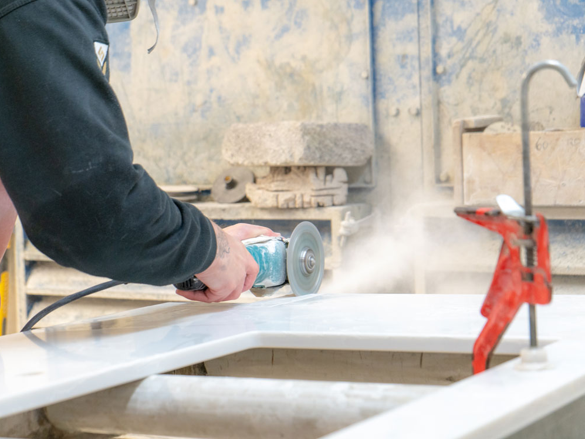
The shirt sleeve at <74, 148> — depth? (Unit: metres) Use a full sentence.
In camera coordinates, the shirt sleeve at <74, 148> has a depth of 1.54 m.
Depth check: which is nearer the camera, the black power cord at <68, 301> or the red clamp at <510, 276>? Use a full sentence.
Of the red clamp at <510, 276> and the black power cord at <68, 301>, the one nearer the lens is the red clamp.
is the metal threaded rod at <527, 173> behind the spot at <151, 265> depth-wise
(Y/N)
N
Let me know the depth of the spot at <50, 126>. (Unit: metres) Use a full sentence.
The camera's distance to the spot at <50, 126> comes out to 1.53 m.
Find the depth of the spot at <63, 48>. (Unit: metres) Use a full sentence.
In camera coordinates, the spot at <63, 48> has a depth of 1.54 m.
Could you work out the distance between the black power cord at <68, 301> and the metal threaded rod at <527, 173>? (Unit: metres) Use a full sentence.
The 3D distance between the black power cord at <68, 301> and the metal threaded rod at <527, 173> comes to 1.00 m.
